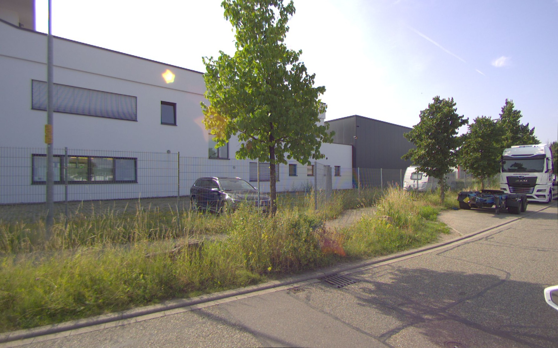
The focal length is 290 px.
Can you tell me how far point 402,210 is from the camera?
10.3 m

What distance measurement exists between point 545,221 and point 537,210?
416cm

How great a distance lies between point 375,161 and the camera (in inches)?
1428

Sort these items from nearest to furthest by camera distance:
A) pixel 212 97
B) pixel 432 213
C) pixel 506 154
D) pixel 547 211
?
pixel 212 97
pixel 432 213
pixel 547 211
pixel 506 154

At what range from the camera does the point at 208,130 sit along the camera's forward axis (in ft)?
17.6

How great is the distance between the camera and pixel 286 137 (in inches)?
232

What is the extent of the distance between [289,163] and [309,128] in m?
4.28

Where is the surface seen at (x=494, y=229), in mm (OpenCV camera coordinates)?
(6722, 1619, 9005)

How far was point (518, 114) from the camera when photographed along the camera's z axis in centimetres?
2472

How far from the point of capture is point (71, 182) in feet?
53.9

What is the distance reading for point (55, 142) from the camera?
1594 centimetres

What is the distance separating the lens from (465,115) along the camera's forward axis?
1485 centimetres

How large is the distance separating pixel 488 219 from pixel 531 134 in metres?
26.3

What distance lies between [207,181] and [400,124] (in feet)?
125

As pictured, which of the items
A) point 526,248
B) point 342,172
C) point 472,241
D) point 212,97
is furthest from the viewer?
point 342,172

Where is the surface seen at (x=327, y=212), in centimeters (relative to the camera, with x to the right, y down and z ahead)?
(183, 136, 1126)

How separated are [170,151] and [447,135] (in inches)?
682

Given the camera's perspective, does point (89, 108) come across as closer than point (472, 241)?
No

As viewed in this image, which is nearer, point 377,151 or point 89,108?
point 89,108

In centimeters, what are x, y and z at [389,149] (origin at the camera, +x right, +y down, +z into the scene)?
(1462, -351, 3859)

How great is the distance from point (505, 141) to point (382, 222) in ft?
77.2

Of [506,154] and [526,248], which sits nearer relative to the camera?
[526,248]

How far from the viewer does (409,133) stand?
1619 cm
